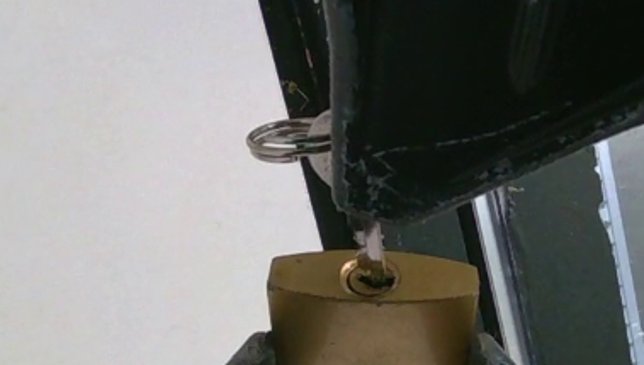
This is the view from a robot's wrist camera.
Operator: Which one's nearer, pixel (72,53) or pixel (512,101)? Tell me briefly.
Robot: Checking pixel (72,53) against pixel (512,101), the one with less depth is pixel (512,101).
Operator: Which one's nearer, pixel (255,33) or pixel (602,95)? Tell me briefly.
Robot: Checking pixel (255,33) against pixel (602,95), the one with less depth is pixel (602,95).
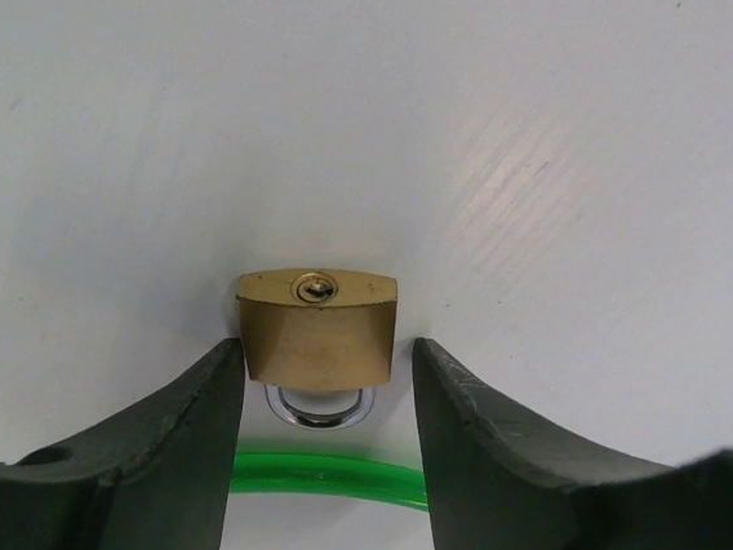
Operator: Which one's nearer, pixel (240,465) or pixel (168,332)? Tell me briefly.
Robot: Checking pixel (240,465) against pixel (168,332), the one with less depth is pixel (168,332).
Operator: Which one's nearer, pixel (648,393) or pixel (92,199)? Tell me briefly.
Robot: Checking pixel (648,393) against pixel (92,199), the one with less depth is pixel (92,199).
